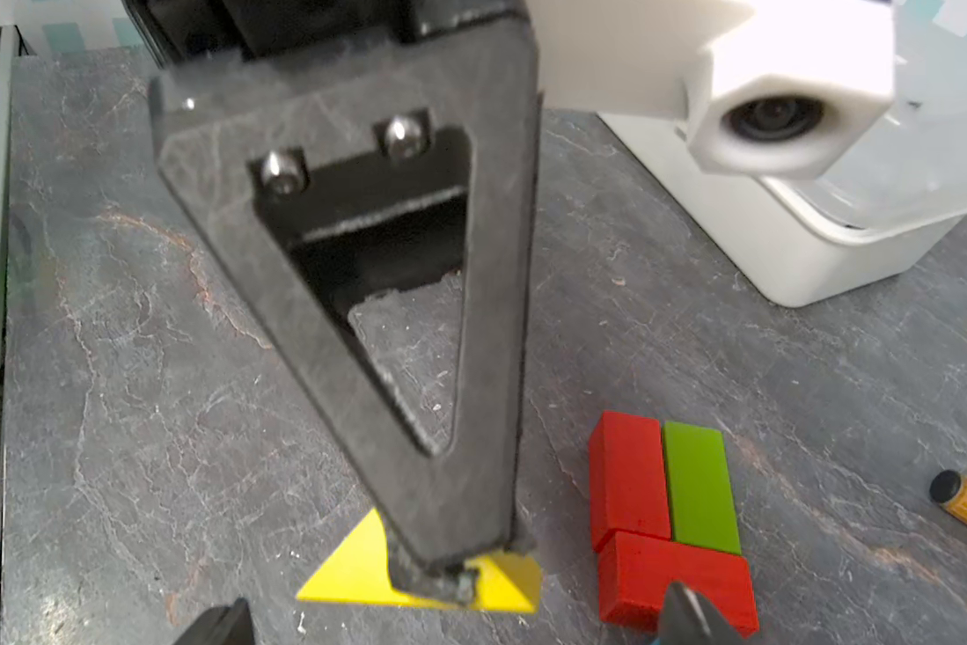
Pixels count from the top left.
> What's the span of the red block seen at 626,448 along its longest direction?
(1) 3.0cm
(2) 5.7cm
(2) 5.7cm
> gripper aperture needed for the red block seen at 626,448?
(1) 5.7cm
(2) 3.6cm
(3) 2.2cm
(2) 3.6cm
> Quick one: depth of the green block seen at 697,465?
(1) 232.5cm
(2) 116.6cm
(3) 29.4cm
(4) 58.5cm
(3) 29.4cm
